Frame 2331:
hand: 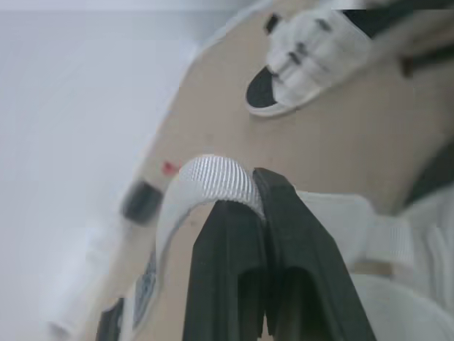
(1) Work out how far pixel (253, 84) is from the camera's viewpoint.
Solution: 0.396 metres
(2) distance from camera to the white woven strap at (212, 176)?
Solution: 0.077 metres
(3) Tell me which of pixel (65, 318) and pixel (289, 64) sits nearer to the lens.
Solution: pixel (289, 64)
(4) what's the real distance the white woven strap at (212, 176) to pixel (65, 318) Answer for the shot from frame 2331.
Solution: 0.546 metres
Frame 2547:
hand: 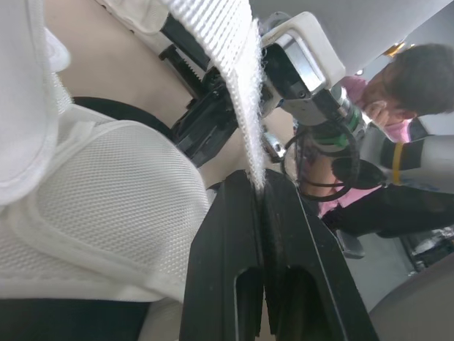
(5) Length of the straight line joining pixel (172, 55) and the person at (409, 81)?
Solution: 0.769 metres
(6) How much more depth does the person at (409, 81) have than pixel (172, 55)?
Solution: 0.546 metres
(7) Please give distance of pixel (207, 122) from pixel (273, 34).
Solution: 0.066 metres
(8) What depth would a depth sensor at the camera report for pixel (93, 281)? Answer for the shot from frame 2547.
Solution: 0.095 metres
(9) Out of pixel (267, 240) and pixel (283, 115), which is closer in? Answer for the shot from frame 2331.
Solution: pixel (267, 240)
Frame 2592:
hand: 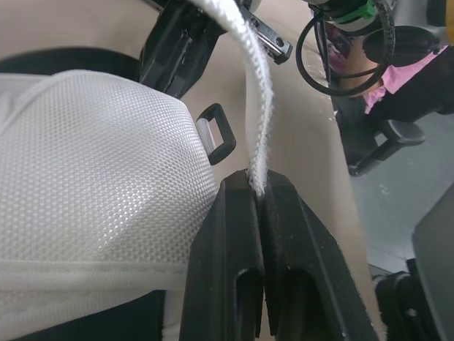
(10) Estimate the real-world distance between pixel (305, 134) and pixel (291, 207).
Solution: 0.254 metres
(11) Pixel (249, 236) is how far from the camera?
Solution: 0.062 metres
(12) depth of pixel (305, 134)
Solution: 0.308 metres
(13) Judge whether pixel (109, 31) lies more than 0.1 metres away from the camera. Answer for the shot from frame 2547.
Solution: yes
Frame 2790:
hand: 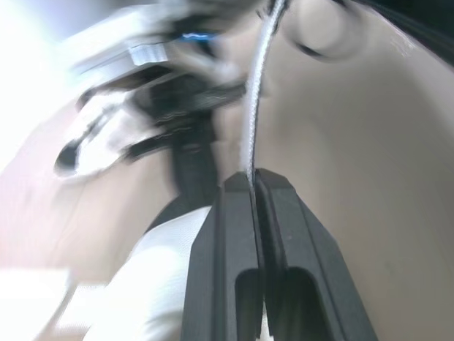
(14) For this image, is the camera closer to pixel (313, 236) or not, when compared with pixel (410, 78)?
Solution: yes
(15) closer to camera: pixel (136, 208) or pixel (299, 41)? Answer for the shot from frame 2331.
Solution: pixel (299, 41)
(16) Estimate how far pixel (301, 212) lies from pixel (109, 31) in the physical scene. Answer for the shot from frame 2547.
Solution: 0.309 metres
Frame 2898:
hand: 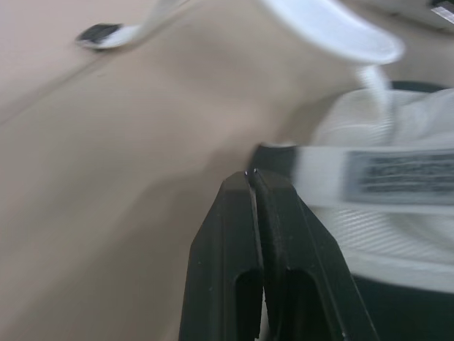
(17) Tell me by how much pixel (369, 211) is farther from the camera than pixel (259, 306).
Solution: 0.024 metres
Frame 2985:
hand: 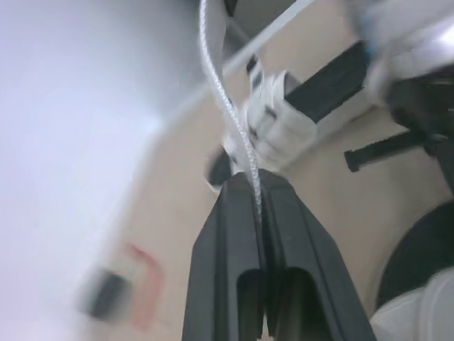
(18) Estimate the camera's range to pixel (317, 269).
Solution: 0.059 metres
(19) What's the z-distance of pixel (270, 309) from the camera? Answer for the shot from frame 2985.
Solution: 0.067 metres
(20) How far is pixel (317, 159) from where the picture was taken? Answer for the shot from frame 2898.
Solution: 0.094 metres
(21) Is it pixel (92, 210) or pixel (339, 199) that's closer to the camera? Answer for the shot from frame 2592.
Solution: pixel (92, 210)
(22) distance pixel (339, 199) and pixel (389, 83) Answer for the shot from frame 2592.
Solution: 0.768 metres
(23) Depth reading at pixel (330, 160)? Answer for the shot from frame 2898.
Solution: 0.092 metres
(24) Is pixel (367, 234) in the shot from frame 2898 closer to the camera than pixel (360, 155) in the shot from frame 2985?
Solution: yes
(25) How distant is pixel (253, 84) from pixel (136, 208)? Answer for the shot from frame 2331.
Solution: 0.277 metres
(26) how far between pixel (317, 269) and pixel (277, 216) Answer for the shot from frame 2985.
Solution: 0.014 metres
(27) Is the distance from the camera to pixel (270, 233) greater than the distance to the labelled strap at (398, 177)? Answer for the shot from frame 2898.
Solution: no
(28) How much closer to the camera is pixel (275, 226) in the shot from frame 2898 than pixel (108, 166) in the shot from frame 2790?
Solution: 0.313 metres
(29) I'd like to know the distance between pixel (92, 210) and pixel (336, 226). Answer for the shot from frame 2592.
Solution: 0.216 metres
